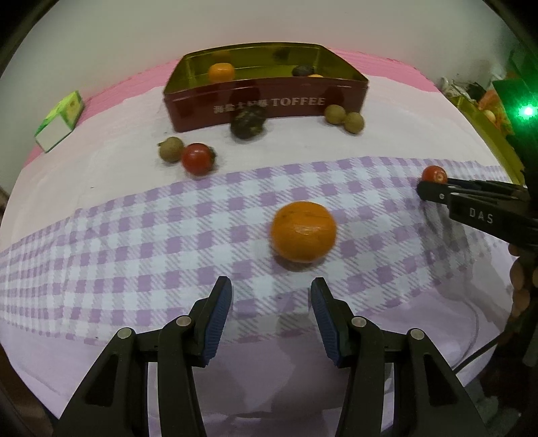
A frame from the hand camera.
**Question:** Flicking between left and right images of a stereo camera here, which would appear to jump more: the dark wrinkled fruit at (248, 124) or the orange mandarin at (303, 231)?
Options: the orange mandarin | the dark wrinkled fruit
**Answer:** the orange mandarin

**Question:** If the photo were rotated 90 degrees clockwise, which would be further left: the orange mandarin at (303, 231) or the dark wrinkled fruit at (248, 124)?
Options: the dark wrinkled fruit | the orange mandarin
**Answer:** the orange mandarin

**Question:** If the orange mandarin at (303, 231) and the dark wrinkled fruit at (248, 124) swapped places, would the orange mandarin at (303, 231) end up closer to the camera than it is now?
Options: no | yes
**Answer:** no

